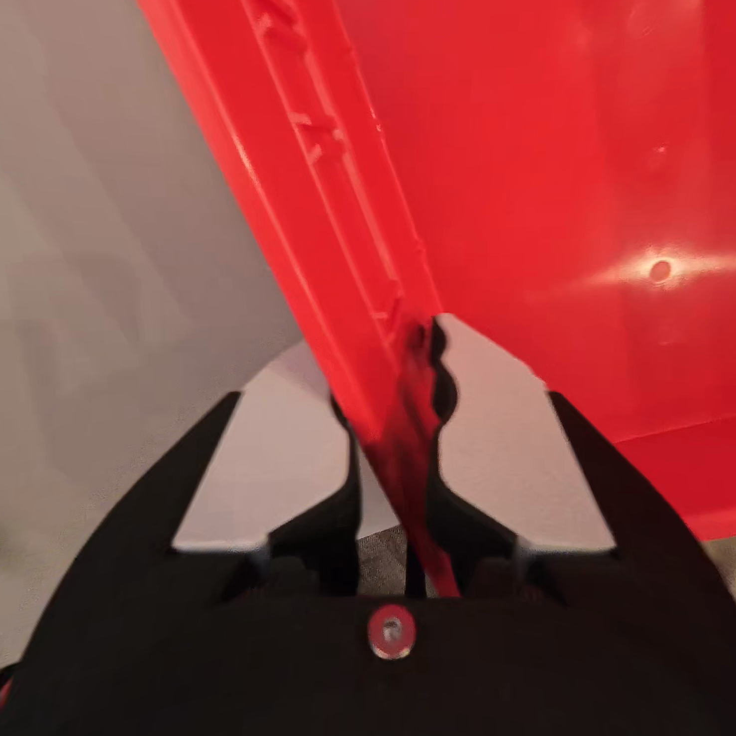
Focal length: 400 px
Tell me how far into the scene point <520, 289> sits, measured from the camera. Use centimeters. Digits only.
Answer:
16.3
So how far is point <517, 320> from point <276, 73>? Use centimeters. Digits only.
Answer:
12.8
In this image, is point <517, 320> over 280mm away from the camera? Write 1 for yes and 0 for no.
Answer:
0
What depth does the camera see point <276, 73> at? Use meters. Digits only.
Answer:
0.085
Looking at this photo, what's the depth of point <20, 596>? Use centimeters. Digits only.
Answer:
35.7
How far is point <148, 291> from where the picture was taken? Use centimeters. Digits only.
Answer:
19.5
